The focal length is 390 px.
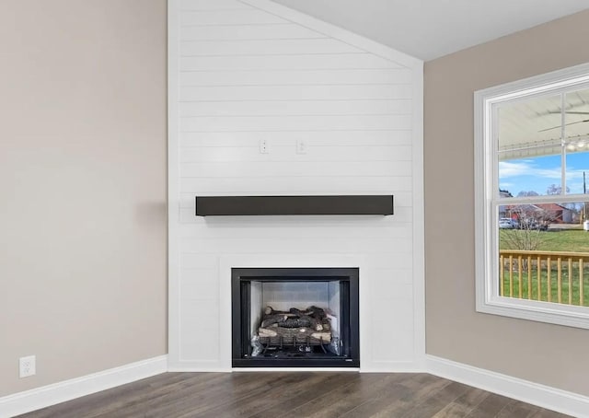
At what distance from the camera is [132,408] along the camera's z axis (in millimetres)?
2449

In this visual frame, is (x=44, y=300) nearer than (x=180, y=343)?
Yes

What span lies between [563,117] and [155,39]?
9.77 ft

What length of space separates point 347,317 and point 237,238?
3.52ft

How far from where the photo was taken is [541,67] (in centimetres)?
250

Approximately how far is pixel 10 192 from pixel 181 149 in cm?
116

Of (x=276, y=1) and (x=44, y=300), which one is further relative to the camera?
(x=276, y=1)

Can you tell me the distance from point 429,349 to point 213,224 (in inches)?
76.9

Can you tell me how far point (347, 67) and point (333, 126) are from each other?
1.58 ft

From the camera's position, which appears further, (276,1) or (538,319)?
(276,1)

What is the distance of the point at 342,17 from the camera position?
2.96 m

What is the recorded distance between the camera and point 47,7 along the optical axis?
8.25ft

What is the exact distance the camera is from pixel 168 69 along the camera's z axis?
3.10m

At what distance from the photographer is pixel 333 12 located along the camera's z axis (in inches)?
116

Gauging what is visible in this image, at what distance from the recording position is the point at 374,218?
309 cm

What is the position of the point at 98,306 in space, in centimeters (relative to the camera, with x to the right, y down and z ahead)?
(-137, 68, 274)

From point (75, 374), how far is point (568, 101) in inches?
145

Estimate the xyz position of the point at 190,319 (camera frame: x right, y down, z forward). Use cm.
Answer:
(-81, 87, 307)

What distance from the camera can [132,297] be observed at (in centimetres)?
292

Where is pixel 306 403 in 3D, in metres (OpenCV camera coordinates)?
(0.07, 1.24, 2.49)

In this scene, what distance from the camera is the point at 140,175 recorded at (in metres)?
2.98
